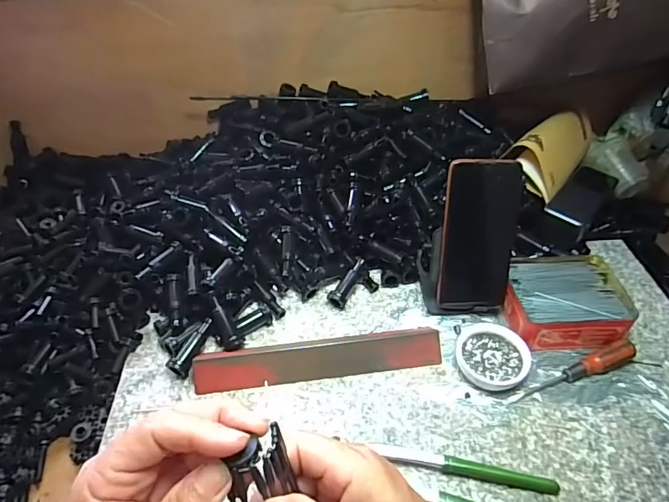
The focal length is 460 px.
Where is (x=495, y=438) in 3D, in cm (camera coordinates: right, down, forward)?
(15.4, 18.0, 44.2)

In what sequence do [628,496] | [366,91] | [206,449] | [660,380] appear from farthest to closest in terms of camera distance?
1. [366,91]
2. [660,380]
3. [628,496]
4. [206,449]

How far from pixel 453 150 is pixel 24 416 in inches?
24.12

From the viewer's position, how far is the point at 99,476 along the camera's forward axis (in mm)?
206

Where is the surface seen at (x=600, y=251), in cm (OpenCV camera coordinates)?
(36.6, 0.1, 63.3)

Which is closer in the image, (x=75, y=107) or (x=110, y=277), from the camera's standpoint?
(x=110, y=277)

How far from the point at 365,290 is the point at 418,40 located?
1.299 feet

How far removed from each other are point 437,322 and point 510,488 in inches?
7.33

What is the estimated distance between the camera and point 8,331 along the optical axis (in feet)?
1.62

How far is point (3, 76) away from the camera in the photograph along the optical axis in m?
0.69

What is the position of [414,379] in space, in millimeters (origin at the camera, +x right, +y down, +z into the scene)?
(85, 137, 489)

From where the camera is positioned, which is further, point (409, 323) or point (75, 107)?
point (75, 107)

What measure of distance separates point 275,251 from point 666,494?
46.7cm

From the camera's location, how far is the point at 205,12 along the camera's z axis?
0.65 m

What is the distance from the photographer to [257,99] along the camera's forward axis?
2.376 ft

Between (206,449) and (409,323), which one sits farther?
(409,323)

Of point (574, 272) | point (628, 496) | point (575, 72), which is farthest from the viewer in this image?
point (575, 72)

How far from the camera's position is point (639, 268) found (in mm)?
615

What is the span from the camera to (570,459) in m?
0.43

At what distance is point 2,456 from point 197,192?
0.35 meters

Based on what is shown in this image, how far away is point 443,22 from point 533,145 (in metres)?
0.23

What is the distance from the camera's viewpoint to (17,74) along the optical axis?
0.70m

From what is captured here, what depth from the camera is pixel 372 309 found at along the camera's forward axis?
0.56 metres
